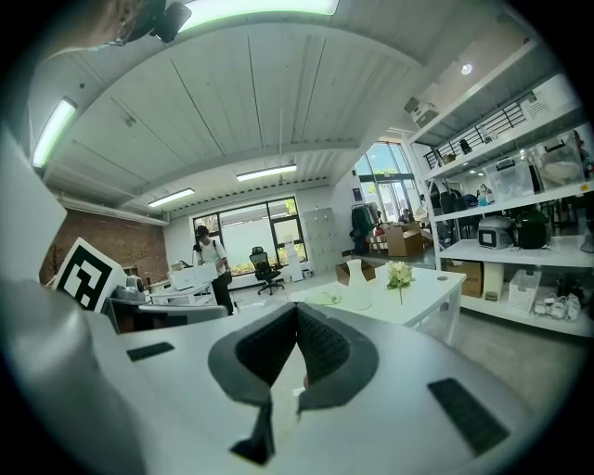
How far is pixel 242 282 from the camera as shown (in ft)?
12.435

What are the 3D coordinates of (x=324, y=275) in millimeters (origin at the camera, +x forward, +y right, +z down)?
(3688, 749, 1073)

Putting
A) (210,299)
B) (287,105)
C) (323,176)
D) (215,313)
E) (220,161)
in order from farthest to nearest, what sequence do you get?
1. (323,176)
2. (220,161)
3. (210,299)
4. (287,105)
5. (215,313)

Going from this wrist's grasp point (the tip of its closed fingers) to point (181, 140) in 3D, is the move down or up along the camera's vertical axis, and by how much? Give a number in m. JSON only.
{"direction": "up", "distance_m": 1.444}

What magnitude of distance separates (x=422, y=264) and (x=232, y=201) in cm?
467.6

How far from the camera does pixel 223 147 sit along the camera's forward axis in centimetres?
195.4

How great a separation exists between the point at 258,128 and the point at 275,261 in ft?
11.222

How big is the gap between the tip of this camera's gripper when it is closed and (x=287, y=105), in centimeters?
223.1

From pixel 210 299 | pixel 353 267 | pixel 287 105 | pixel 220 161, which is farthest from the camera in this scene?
pixel 220 161

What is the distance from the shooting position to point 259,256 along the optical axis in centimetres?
352.2

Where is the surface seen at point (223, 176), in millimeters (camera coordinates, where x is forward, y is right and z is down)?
(2824, -1666, -1337)

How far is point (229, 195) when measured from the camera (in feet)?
12.765

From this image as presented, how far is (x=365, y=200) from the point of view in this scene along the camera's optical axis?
439.0cm

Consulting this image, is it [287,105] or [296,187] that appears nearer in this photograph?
[287,105]

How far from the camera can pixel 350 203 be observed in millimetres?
4334

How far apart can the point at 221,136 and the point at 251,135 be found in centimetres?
46.0

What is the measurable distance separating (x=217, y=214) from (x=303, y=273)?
3.194 m

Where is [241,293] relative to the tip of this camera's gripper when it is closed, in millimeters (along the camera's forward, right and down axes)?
(3269, -1433, 1466)

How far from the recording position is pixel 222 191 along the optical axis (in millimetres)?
3528

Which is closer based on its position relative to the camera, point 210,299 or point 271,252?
point 210,299

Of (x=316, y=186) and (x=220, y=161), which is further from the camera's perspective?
(x=316, y=186)

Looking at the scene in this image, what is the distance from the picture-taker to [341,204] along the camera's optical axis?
431.5cm

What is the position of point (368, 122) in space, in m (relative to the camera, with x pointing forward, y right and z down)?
(1.943, 1.274, -2.022)

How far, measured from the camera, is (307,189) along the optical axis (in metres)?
4.303

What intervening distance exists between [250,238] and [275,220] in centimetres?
96.9

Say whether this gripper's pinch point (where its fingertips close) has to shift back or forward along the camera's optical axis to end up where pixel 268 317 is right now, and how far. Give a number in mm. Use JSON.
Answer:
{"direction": "back", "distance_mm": 23}

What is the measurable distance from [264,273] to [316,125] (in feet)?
10.786
